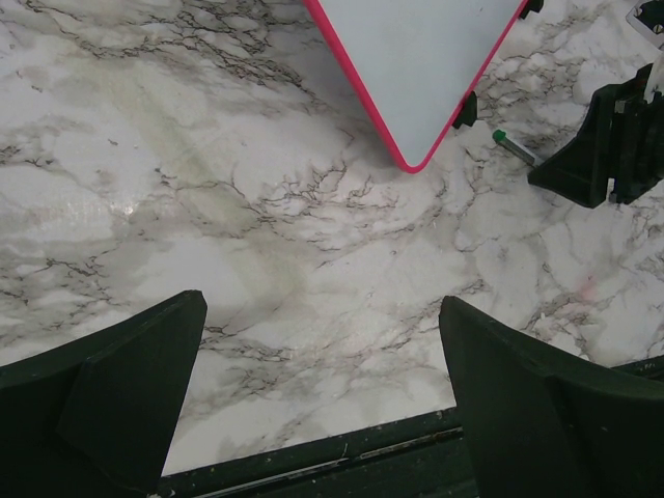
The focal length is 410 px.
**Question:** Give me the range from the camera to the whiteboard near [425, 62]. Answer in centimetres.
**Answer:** 30.6 cm

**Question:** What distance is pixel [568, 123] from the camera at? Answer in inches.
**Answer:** 17.5 in

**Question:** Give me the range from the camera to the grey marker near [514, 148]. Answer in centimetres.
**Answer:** 41.2 cm

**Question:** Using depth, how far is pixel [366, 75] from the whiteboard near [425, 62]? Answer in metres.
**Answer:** 0.068 m

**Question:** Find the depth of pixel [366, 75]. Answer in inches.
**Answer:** 10.5 in

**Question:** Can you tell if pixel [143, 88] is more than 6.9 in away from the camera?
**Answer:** Yes

